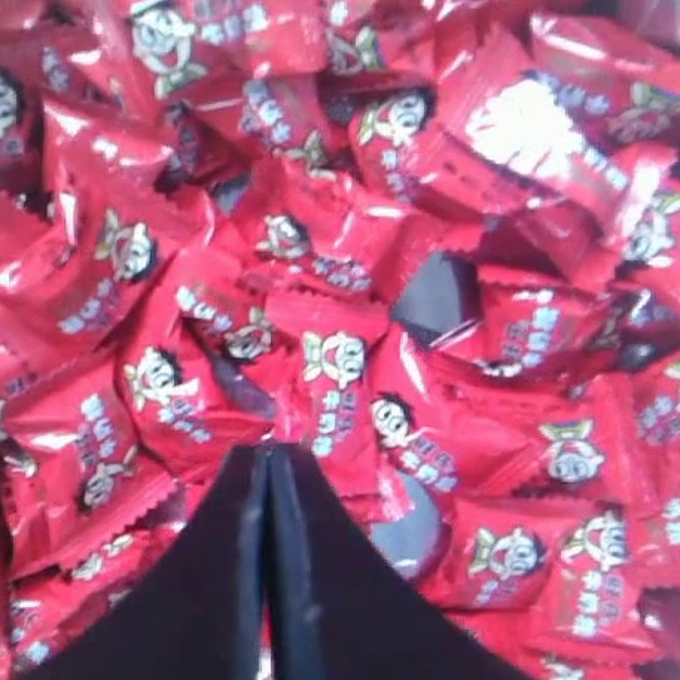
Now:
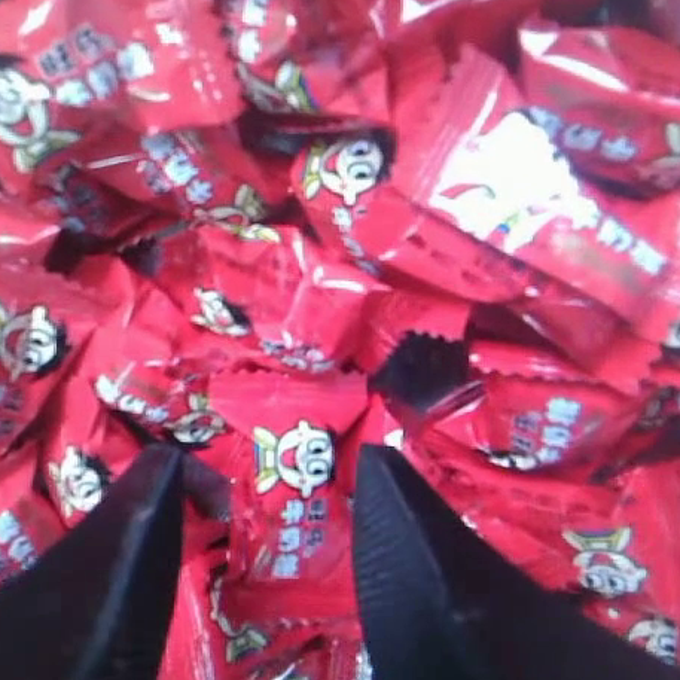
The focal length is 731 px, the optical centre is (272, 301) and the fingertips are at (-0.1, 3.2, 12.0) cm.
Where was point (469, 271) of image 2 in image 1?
[487, 192]
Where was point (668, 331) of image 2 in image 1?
[627, 244]
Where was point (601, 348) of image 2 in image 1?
[578, 258]
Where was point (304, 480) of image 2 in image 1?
[341, 375]
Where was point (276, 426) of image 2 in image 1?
[320, 331]
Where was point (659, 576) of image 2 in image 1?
[612, 461]
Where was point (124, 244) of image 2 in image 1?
[205, 184]
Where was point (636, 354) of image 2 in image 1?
[604, 263]
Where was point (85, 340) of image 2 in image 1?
[171, 257]
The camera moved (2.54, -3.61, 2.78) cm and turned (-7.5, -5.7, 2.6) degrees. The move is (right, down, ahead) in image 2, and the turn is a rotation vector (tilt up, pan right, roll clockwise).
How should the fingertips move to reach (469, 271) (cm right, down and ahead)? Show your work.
Same point in image 1: (487, 192)
Lens distortion: small
Without the rotation = (487, 192) rotated by (7.5, 5.7, -2.6) degrees = (569, 74)
Disparity in y = 74 - 271 = -197 px
Pixels from centre = 74 - 301 = -227 px
Depth = (focal length × move down - pixels from centre × move ahead) / disparity = (731 × (-3.61) - (-227) × 2.78) / (-197) = (-2638.91 - (-631.06)) / (-197) = -2007.85 / (-197) = 10.2 cm
Right of the camera = (x - centre x) × depth / focal length = (469 - 272) × 10.2 / 731 = 2.7 cm
Down from the camera = (y - centre y) × depth / focal length = (271 - 301) × 10.2 / 731 = -0.4 cm
Offset = (right, down, depth) - fingertips = (2.7, -0.4, 10.2) - (-0.1, 3.2, 12.0) = (2.8, -3.6, -1.8) cm
Would closing now pinch that exact spot? no
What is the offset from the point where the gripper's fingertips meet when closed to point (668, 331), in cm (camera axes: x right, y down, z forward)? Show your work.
Same point in image 1: (627, 244)
Lens distortion: small
Without the rotation = (627, 244) rotated by (7.5, 5.7, -2.6) degrees = (725, 121)
Disparity in y = 121 - 331 = -210 px
Pixels from centre = 121 - 301 = -180 px
Depth = (focal length × move down - pixels from centre × move ahead) / disparity = (731 × (-3.61) - (-180) × 2.78) / (-210) = (-2638.91 - (-500.4)) / (-210) = -2138.51 / (-210) = 10.2 cm
Right of the camera = (x - centre x) × depth / focal length = (668 - 272) × 10.2 / 731 = 5.5 cm
Down from the camera = (y - centre y) × depth / focal length = (331 - 301) × 10.2 / 731 = 0.4 cm
Offset = (right, down, depth) - fingertips = (5.5, 0.4, 10.2) - (-0.1, 3.2, 12.0) = (5.6, -2.8, -1.8) cm
Would closing now pinch that exact spot? no
